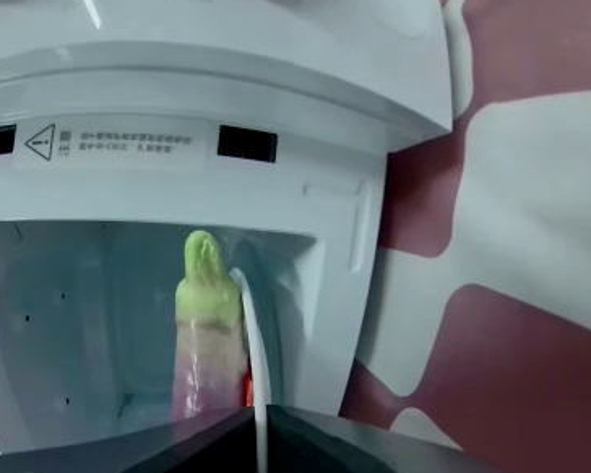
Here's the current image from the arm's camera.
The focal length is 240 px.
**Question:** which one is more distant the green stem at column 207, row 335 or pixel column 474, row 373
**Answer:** The green stem at column 207, row 335.

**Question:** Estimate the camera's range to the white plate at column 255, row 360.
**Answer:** 9.9 cm.

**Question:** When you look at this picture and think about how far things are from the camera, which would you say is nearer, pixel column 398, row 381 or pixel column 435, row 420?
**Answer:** Pixel column 435, row 420.

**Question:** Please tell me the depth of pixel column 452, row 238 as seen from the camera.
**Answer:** 9.6 cm.

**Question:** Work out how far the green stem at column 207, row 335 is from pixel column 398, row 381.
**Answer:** 9.7 cm.

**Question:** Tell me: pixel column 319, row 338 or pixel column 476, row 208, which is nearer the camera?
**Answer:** Pixel column 476, row 208.

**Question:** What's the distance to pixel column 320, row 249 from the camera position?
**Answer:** 11.0 cm.

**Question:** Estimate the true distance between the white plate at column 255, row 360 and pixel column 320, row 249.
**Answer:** 5.8 cm.

